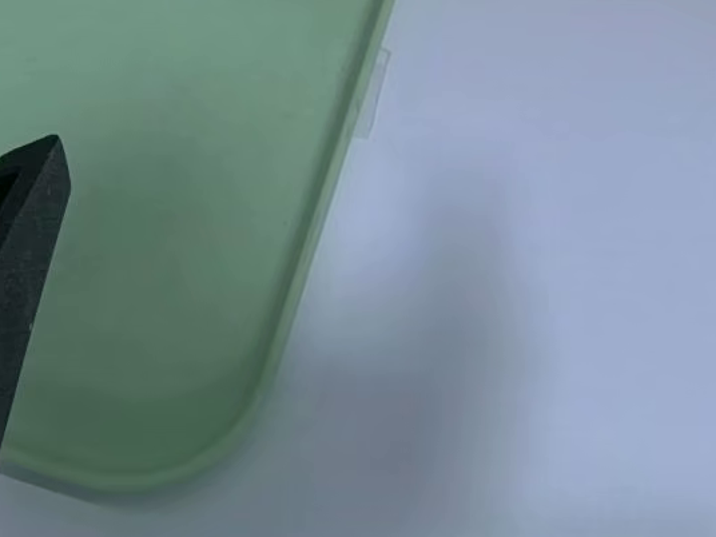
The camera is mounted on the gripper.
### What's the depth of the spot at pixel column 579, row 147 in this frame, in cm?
The spot at pixel column 579, row 147 sits 24.5 cm from the camera.

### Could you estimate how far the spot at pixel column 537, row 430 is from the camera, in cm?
Relative to the camera, the spot at pixel column 537, row 430 sits at a depth of 21.8 cm.

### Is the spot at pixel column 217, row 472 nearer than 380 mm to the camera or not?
Yes.

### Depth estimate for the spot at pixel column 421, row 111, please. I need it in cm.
The spot at pixel column 421, row 111 has a depth from the camera of 24.5 cm.

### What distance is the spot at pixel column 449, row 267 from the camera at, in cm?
The spot at pixel column 449, row 267 has a depth from the camera of 23.0 cm.

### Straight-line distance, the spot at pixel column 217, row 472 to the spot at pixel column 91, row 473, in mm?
The spot at pixel column 217, row 472 and the spot at pixel column 91, row 473 are 29 mm apart.

